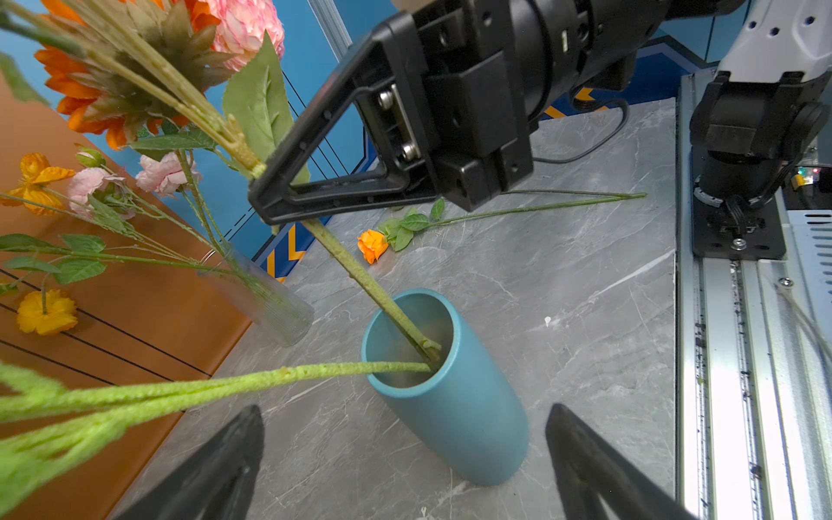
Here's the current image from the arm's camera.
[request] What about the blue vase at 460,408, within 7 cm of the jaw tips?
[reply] no
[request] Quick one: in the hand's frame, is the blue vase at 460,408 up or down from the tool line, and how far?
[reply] 7.7 cm down
